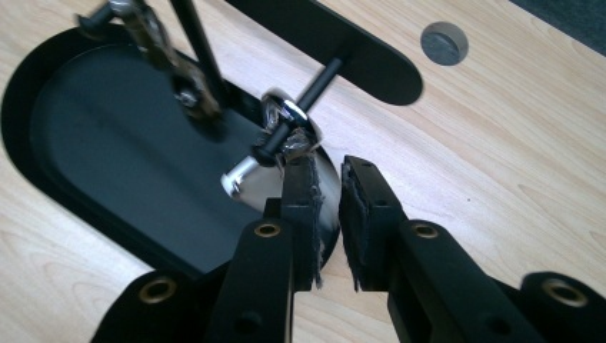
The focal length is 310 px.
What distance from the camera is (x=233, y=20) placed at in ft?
0.996

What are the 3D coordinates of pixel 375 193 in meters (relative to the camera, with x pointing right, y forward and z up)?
(0.019, 0.083, -0.006)

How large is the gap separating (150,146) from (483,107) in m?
0.317

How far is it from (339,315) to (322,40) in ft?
0.714

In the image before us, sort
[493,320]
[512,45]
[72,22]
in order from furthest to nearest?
[512,45], [72,22], [493,320]

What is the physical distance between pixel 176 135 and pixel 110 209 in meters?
0.084

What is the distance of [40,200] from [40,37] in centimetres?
15.4

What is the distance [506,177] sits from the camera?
292 millimetres

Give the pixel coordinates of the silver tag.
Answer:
(246,179)

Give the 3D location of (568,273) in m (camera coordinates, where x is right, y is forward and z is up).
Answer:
(0.240, 0.279, -0.093)

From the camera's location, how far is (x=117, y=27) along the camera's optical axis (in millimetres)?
281

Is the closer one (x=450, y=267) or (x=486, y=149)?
(x=450, y=267)

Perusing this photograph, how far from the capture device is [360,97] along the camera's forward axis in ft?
0.979

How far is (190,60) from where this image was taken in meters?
0.290

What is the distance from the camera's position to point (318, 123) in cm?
29.1

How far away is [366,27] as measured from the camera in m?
0.314

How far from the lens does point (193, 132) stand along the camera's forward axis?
279 mm

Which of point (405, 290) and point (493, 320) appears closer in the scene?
point (493, 320)
